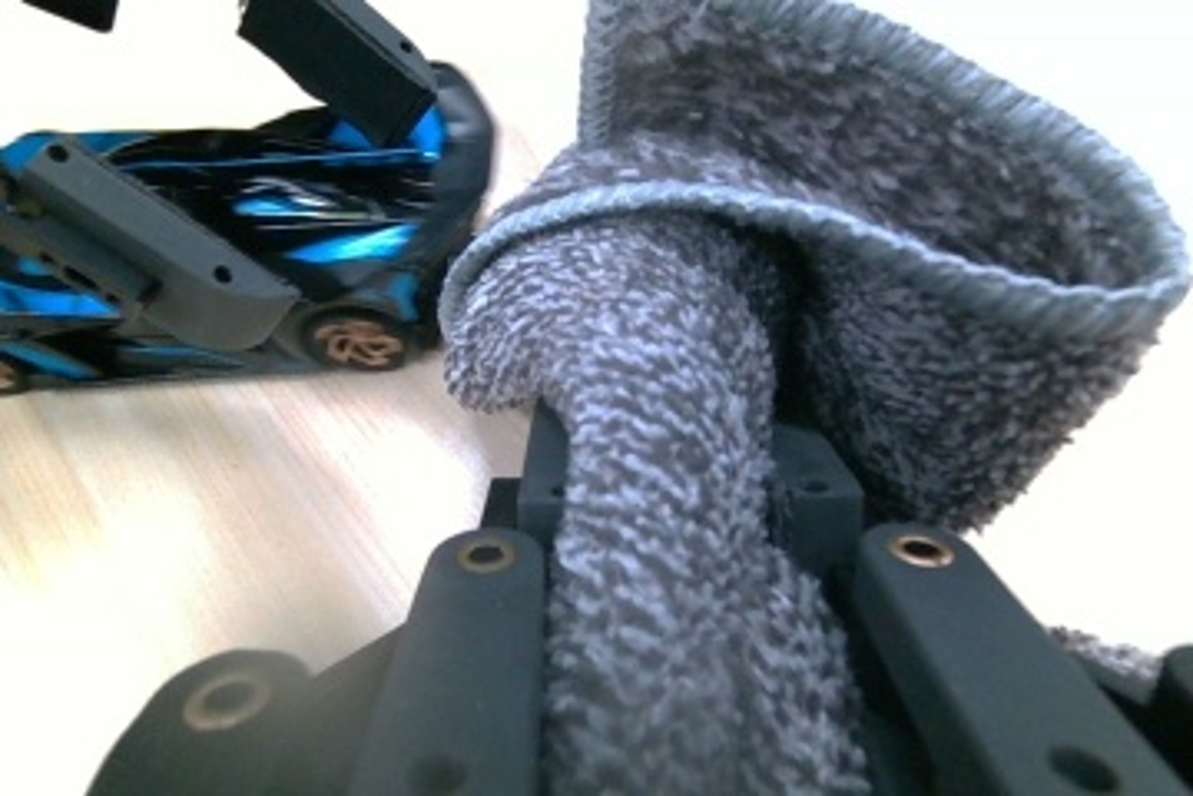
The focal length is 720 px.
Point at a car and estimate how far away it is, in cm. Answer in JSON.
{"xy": [346, 210], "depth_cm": 15.4}
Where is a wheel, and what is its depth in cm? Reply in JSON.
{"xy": [356, 339], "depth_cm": 15.4}
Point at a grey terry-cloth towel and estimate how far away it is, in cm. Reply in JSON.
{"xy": [826, 237], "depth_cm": 7.9}
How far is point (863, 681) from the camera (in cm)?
6.8
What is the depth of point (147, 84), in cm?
23.4
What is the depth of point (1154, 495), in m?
0.14
